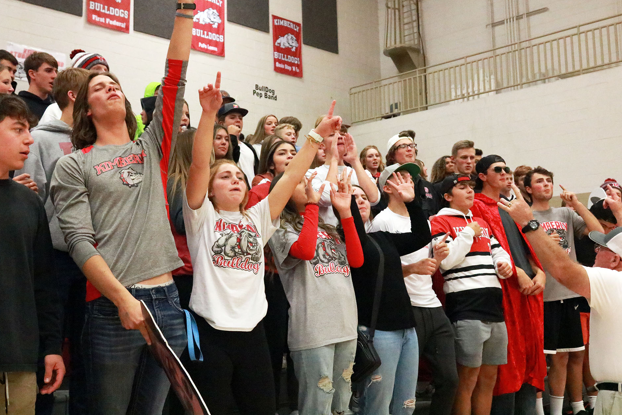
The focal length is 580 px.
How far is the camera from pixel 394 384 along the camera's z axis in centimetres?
313

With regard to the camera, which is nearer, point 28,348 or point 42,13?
point 28,348

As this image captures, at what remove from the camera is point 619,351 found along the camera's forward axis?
2.37 metres

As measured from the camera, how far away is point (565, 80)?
844cm

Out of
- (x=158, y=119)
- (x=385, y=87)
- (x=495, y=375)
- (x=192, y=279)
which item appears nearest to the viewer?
(x=158, y=119)

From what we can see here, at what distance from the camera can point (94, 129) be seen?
7.21 ft

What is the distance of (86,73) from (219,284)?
1200 mm

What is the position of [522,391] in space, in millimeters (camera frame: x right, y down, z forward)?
(1461, 1268, 3992)

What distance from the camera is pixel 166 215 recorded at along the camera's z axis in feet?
6.93

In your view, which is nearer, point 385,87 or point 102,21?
point 102,21

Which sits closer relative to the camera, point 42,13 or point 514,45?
point 42,13

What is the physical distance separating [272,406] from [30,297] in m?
1.03

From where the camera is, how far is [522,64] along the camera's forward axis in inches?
387

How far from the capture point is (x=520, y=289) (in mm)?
3901

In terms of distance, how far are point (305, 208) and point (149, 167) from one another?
1.09m

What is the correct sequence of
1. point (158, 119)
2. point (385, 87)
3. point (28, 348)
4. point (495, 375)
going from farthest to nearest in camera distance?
point (385, 87)
point (495, 375)
point (158, 119)
point (28, 348)

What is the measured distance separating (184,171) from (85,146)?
0.58 meters

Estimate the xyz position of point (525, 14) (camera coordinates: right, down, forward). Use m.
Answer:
(4.01, -3.60, 10.76)

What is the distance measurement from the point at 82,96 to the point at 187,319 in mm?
925

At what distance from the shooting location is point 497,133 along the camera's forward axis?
29.9 ft

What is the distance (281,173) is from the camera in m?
3.04

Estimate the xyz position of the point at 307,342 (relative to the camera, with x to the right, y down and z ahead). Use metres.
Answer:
(-0.02, 0.63, 2.68)

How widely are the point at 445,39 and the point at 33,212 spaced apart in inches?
434
